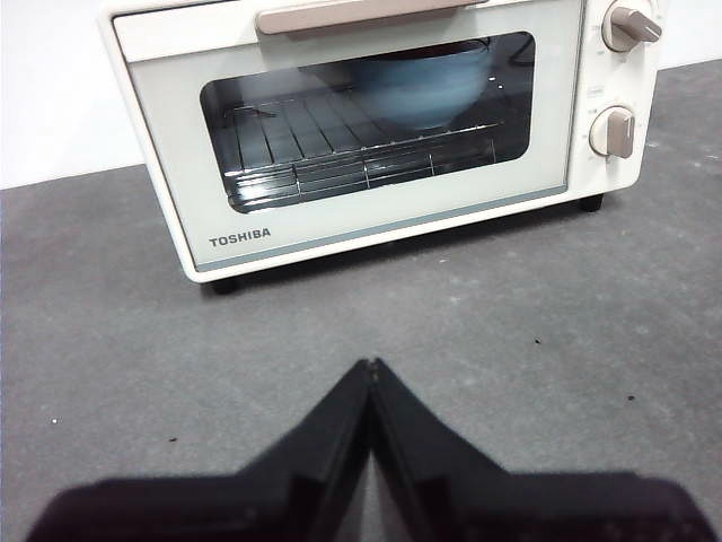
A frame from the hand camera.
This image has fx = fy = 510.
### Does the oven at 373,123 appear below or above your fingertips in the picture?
above

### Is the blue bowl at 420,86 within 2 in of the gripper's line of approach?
no

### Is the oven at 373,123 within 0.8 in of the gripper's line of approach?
no

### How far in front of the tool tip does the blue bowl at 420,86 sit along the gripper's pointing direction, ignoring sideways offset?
10.3 in

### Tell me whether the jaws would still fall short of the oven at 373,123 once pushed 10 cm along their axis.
yes

